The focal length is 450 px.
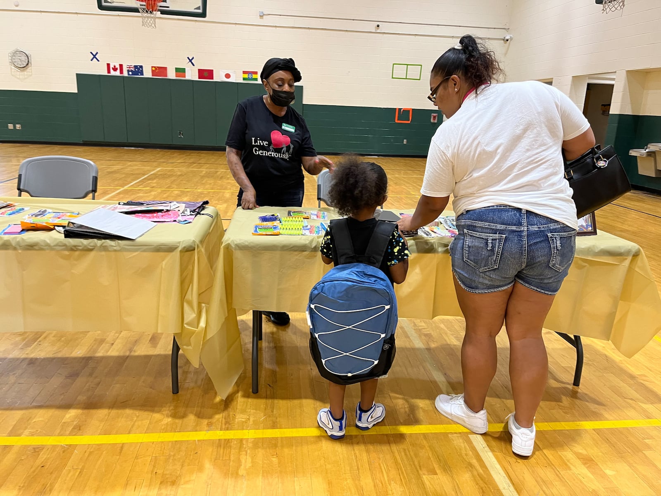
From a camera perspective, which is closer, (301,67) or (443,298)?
(443,298)

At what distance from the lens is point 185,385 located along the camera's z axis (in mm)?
2113

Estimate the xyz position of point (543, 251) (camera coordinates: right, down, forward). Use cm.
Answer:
(70, 1, 148)

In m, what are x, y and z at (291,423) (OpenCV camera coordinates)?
(-0.16, 0.73, 1.86)

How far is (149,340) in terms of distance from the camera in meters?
2.54

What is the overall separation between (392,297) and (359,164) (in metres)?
0.48

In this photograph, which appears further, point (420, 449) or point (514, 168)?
point (420, 449)

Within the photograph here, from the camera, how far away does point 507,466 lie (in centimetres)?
166

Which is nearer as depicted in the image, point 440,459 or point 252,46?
point 440,459

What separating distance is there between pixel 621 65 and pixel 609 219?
3.88 m

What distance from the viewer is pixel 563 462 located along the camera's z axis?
1.71 m

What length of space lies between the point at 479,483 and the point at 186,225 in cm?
154

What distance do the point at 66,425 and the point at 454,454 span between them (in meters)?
1.53

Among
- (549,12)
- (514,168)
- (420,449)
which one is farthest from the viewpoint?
(549,12)

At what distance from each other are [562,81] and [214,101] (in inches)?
316

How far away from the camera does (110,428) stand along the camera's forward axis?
5.84 ft

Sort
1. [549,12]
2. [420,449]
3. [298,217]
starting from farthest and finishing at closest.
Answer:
[549,12]
[298,217]
[420,449]

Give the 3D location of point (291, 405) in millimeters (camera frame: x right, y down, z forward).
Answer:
(-171, 697, 1980)

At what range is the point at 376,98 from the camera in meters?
11.7

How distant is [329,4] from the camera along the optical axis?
427 inches

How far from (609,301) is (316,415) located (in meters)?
1.39

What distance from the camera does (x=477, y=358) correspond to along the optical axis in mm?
1716

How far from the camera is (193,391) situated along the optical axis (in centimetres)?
206
